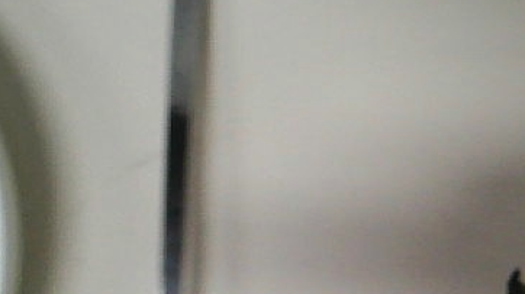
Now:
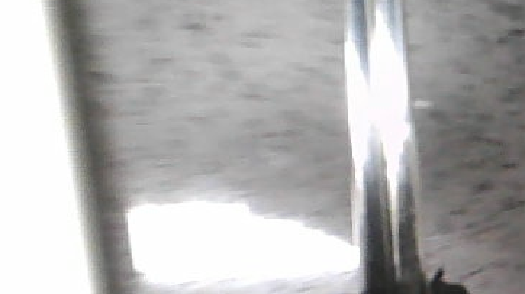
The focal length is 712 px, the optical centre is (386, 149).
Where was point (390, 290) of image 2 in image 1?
moved
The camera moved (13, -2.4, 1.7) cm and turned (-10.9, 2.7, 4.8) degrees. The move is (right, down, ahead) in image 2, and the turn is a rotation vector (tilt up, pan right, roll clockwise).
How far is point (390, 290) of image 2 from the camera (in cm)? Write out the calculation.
In image 1: it moved, so can't triangulate
Estimated depth ~ 11.3 cm
